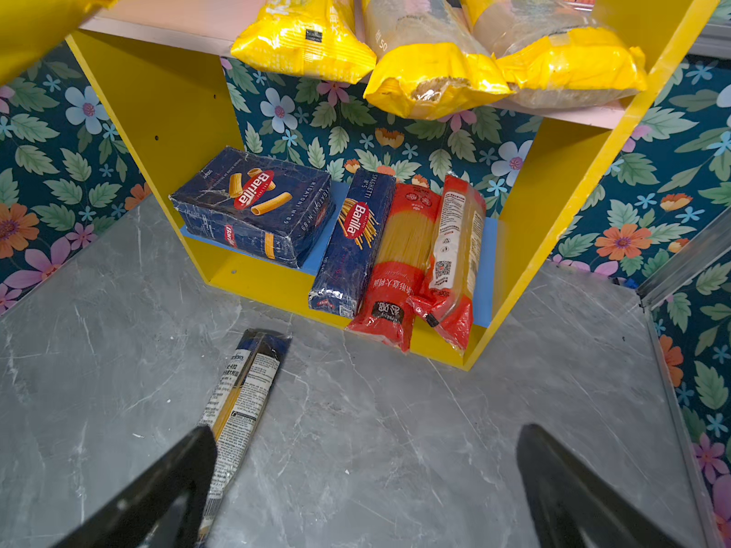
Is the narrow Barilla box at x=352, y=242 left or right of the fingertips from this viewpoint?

left

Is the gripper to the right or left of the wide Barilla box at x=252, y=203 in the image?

right

